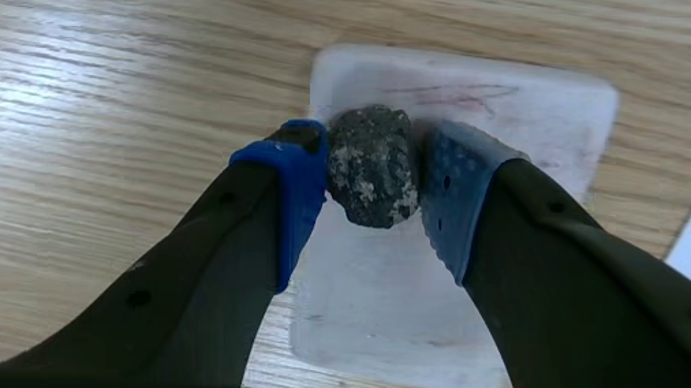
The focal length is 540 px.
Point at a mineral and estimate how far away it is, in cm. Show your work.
Position in the image: (373, 156)
Endpoints: (372, 105), (372, 227)
Size in pixels = 227 - 105 = 122 px
True size ≈ 3.1 cm
Distance from the camera = focal length · true size / size in pixels = 540 · 3.1 / 122 = 13.7 cm
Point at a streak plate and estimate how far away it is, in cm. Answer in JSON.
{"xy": [522, 119], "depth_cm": 11.9}
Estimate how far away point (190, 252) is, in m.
0.084
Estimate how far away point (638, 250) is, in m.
0.082
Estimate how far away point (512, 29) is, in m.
0.115
